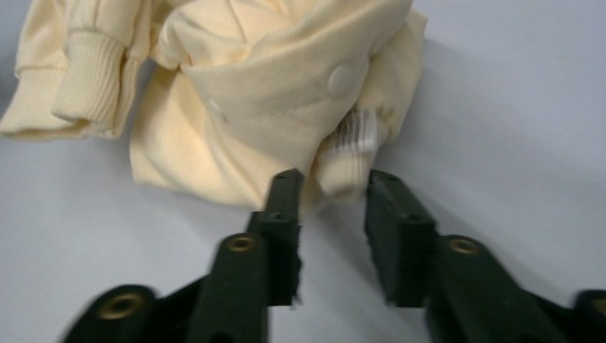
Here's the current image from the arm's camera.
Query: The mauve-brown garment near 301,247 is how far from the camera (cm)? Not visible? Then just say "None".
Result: None
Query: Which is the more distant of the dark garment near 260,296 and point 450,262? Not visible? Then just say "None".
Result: None
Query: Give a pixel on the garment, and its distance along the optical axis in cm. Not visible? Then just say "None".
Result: 272,92, 8.8 cm
